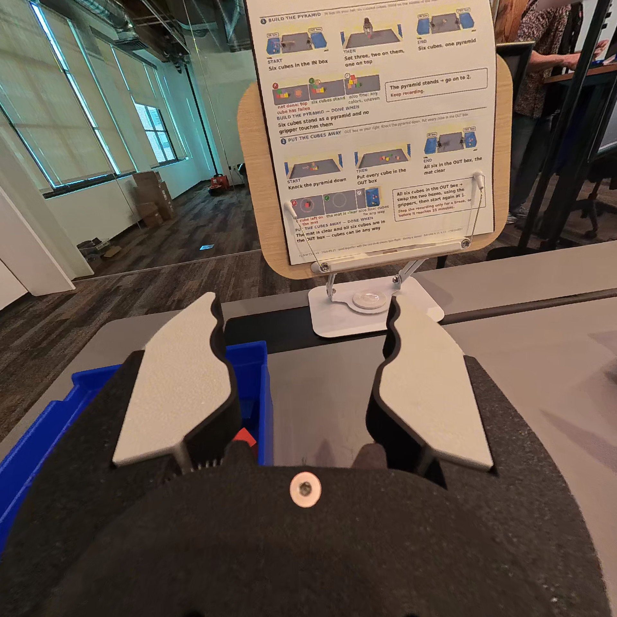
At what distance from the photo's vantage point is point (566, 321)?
39.6 cm

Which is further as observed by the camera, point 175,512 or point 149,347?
point 149,347

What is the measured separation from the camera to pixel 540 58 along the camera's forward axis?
1740 millimetres

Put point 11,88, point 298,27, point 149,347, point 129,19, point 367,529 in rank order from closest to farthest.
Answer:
1. point 367,529
2. point 149,347
3. point 298,27
4. point 11,88
5. point 129,19

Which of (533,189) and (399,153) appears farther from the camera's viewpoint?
(533,189)

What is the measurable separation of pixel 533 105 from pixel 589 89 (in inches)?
11.36

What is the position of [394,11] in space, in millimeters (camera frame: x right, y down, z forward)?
(100, -346, 302)

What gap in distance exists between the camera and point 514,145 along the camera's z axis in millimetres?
2059

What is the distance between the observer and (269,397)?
10.81 inches

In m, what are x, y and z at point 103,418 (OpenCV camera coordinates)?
(-0.052, 0.028, 0.065)

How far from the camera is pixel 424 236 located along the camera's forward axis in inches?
13.66

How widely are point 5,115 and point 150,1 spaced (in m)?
3.11

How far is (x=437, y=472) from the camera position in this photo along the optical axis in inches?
2.29

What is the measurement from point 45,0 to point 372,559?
6.24 m

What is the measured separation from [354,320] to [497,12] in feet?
10.10

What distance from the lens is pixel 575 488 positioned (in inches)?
9.05

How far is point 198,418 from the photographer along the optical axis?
0.07 metres

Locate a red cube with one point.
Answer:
(245, 438)
